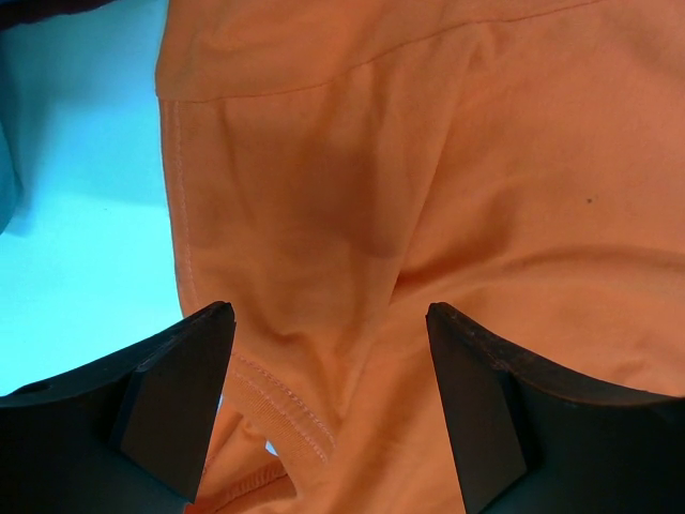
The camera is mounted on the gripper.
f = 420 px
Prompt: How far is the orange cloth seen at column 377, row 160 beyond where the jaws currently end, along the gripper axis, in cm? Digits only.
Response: 4.5

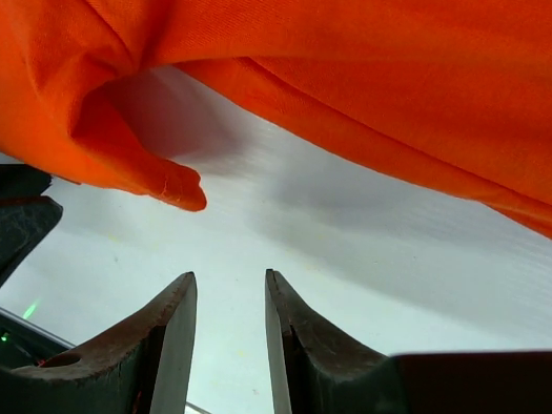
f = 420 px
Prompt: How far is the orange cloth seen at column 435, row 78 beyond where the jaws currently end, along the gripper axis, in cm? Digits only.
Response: 1.5

